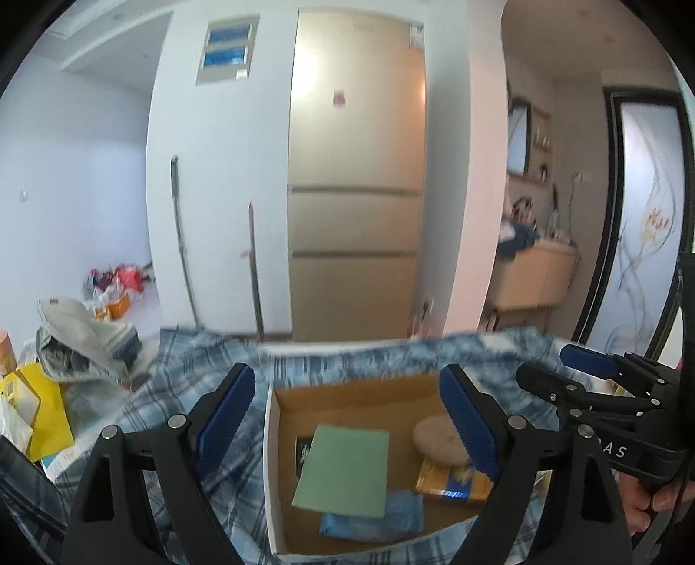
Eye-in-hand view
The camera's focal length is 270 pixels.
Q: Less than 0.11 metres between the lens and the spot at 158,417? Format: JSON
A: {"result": false}
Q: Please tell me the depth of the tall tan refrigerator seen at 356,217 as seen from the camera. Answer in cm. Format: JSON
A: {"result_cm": 97.8}
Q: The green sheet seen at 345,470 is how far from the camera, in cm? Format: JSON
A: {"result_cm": 18.7}
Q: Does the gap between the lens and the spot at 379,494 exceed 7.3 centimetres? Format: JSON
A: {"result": true}
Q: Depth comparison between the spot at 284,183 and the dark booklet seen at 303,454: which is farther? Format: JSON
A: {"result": "spot at 284,183"}
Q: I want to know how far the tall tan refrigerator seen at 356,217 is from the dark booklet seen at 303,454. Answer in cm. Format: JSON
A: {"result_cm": 88.5}
